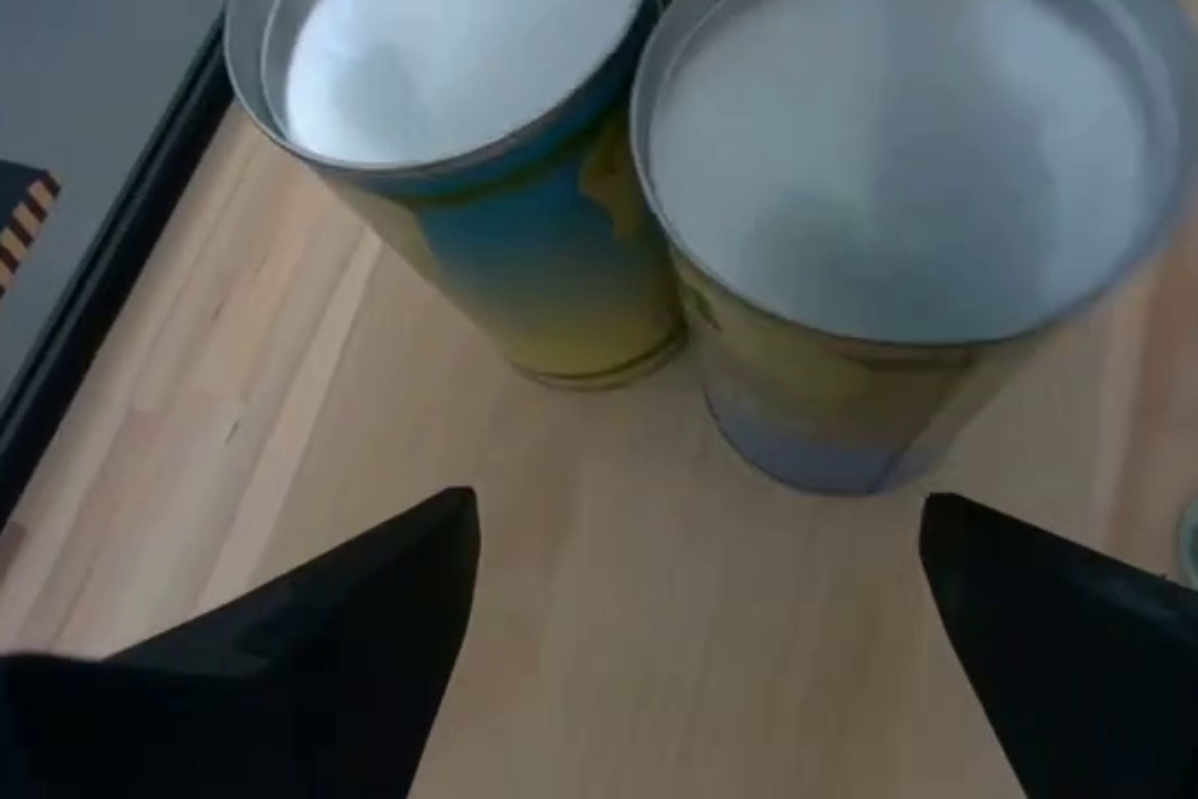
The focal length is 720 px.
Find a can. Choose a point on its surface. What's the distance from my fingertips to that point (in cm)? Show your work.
Where the fingertips would meet: pixel (717, 531), depth ≈ 11.0 cm
Can: pixel (919, 180), depth ≈ 8.5 cm
Ahead = object depth − fingertip depth = 8.5 − 11.0 = -2.5 cm
Right of the fingertips ≈ 2.2 cm
Down from the fingertips ≈ -4.6 cm
Total distance = √(ahead² + right² + down²) = √((-2.5)² + 2.2² + (-4.6)²) = 5.7 cm
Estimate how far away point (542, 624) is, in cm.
17.3
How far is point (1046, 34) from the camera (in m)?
0.087
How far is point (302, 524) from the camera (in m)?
0.191
